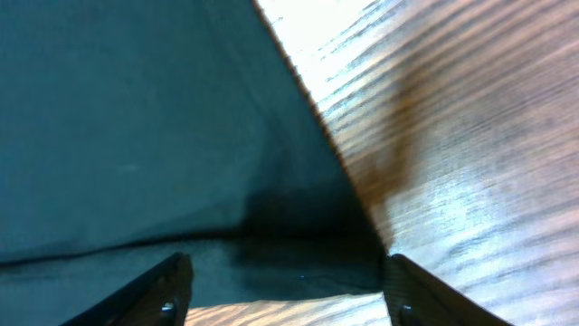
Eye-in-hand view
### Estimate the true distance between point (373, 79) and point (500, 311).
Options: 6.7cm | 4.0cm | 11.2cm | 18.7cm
11.2cm

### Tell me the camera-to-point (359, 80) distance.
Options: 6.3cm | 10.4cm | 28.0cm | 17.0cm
10.4cm

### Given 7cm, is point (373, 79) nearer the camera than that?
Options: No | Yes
No

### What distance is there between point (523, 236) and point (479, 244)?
1.5cm.

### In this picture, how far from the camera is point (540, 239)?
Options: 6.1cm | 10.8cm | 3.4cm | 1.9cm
10.8cm

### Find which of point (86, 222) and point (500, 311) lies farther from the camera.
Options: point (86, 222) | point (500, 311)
point (86, 222)

